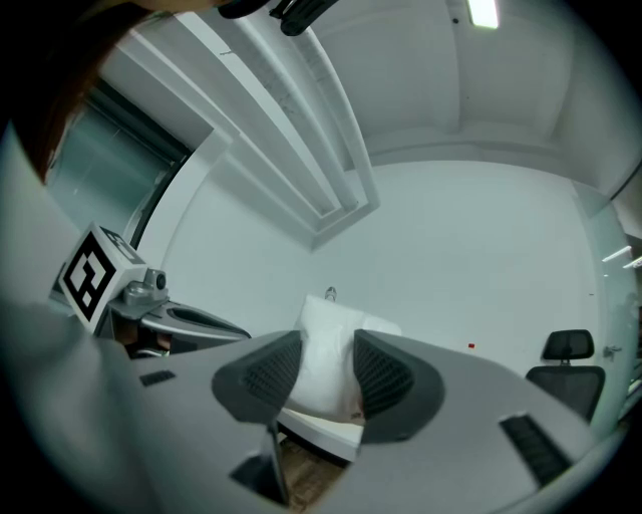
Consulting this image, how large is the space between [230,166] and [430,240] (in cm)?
126.2

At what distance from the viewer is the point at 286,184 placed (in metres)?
1.012

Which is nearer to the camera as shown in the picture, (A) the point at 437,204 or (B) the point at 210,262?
(B) the point at 210,262

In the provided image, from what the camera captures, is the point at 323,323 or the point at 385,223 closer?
the point at 323,323

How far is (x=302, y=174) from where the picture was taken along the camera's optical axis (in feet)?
3.352

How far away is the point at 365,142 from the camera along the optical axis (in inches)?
68.19

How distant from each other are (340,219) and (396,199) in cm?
48.6

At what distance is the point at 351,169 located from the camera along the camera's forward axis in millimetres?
1461

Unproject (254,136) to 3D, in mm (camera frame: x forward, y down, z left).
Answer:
(729, -725, 421)

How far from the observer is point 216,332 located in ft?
0.370

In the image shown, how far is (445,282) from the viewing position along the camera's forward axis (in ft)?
2.428

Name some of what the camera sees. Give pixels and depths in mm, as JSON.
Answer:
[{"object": "pack", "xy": [324, 367], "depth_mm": 103}]

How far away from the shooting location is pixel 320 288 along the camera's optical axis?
112.2cm

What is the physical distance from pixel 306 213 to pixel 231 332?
1.170 meters

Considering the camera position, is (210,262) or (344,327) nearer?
(344,327)

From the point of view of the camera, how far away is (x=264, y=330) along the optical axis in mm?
863

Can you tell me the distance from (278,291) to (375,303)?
2.079ft

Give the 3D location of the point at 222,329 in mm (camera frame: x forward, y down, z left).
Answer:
(125, 74, 101)
